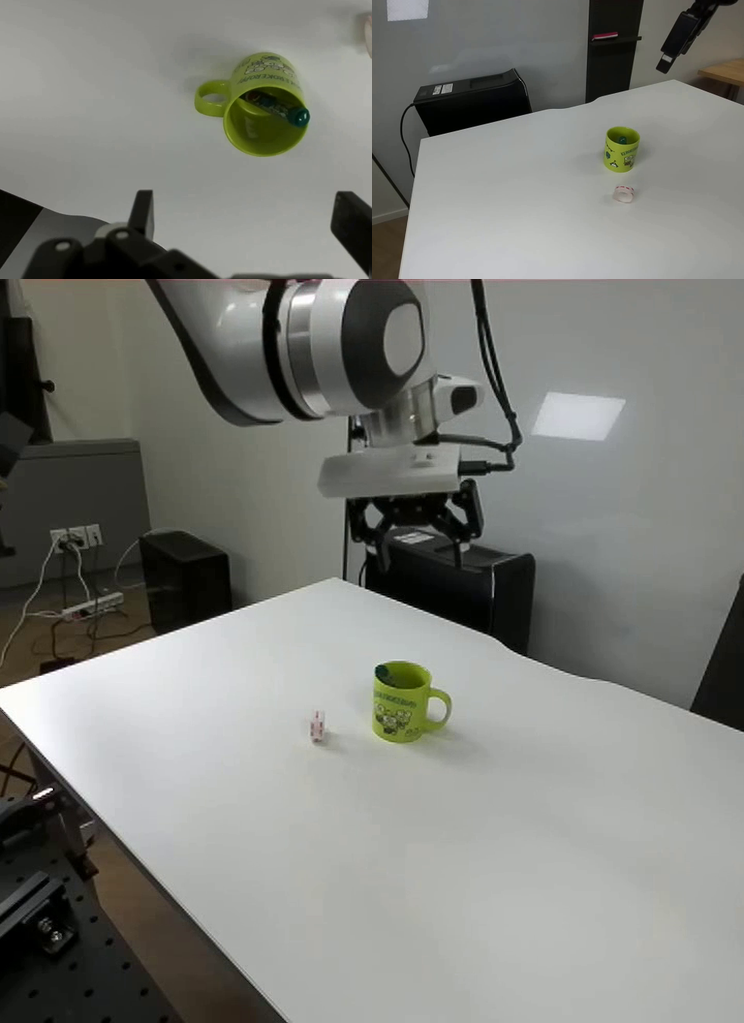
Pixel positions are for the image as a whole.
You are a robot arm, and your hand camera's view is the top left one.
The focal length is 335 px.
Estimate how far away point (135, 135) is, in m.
0.50
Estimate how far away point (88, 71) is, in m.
0.45
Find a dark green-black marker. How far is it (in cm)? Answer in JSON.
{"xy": [274, 108], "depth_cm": 34.3}
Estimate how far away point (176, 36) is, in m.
0.40
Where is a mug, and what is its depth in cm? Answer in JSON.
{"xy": [267, 74], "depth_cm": 33.6}
